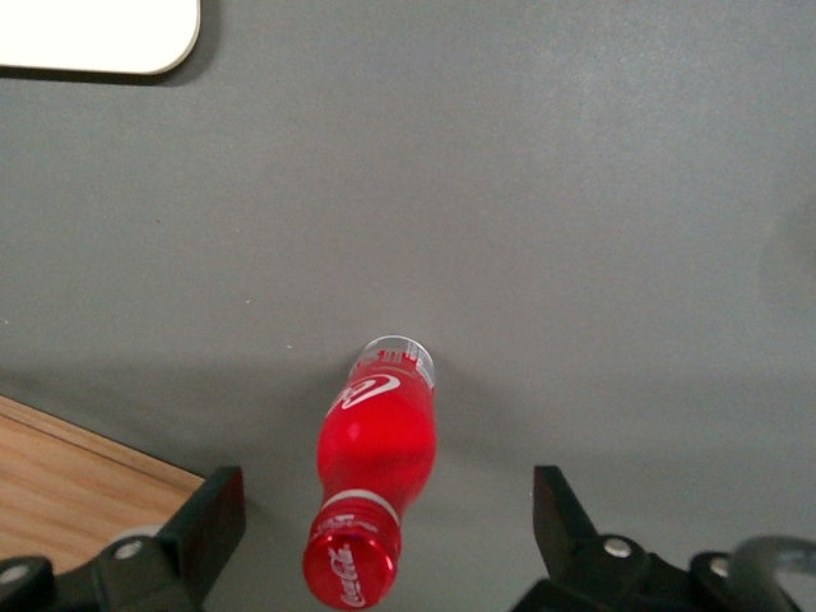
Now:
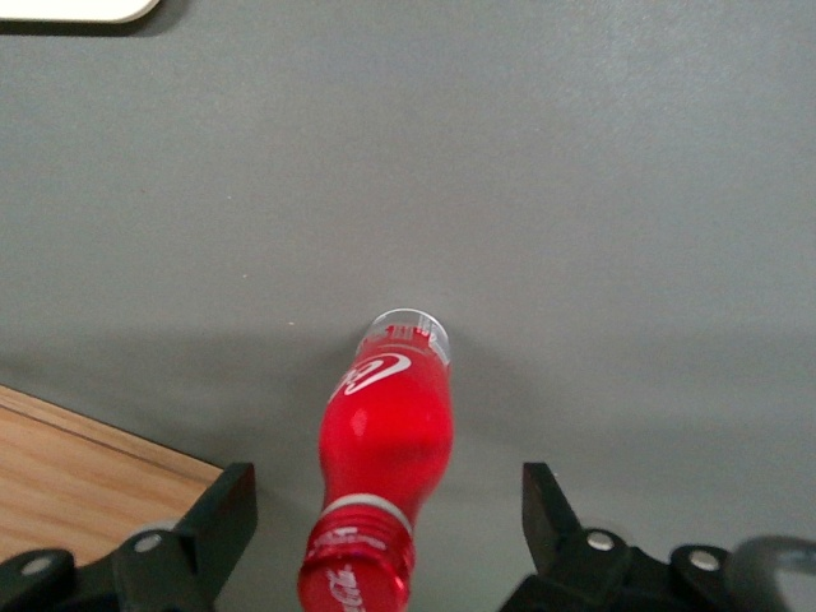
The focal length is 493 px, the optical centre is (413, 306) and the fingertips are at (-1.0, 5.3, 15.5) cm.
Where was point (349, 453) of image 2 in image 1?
[346, 457]
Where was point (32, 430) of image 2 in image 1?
[39, 441]
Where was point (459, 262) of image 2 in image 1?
[446, 294]
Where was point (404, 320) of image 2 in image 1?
[394, 346]
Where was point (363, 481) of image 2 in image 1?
[358, 479]
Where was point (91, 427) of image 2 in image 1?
[94, 441]
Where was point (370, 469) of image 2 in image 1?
[364, 470]
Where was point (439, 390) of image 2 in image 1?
[425, 408]
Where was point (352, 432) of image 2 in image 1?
[349, 440]
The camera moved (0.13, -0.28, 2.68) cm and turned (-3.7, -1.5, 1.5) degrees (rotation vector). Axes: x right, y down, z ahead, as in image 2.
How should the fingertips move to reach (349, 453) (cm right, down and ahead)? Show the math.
Match in image 1: (346, 457)
Lens distortion: small
Without the rotation = (346, 457) rotated by (3.7, 1.5, -1.5) degrees = (364, 424)
Disparity in y = 424 - 453 = -29 px
Pixels from centre = 424 - 306 = 118 px
Depth = (focal length · move down - pixels from centre · move ahead) / disparity = (493 · (-0.28) - 118 · 2.68) / (-29) = (-138.04 - 316.24) / (-29) = -454.28 / (-29) = 15.7 cm
Right of the camera = (x - centre x) · depth / focal length = (349 - 413) · 15.7 / 493 = -2.0 cm
Down from the camera = (y - centre y) · depth / focal length = (453 - 306) · 15.7 / 493 = 4.7 cm
From the fingertips = (right, down, depth) - fingertips = (-2.0, 4.7, 15.7) - (-1.0, 5.3, 15.5) = (-1.0, -0.6, 0.2) cm
Would the fingertips close on that exact spot? yes
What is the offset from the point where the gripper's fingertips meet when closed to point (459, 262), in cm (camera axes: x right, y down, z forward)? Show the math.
Match in image 1: (446, 294)
Lens distortion: small
Without the rotation = (446, 294) rotated by (3.7, 1.5, -1.5) degrees = (458, 261)
Disparity in x = 458 - 459 = -1 px, too small to triangulate
Depth by eye ≈ 28.8 cm
Right of the camera = (x - centre x) · depth / focal length = (459 - 413) · 28.8 / 493 = 2.7 cm
Down from the camera = (y - centre y) · depth / focal length = (262 - 306) · 28.8 / 493 = -2.6 cm
From the fingertips = (right, down, depth) - fingertips = (2.7, -2.6, 28.8) - (-1.0, 5.3, 15.5) = (3.7, -7.9, 13.3) cm
Would the fingertips close on that exact spot? no
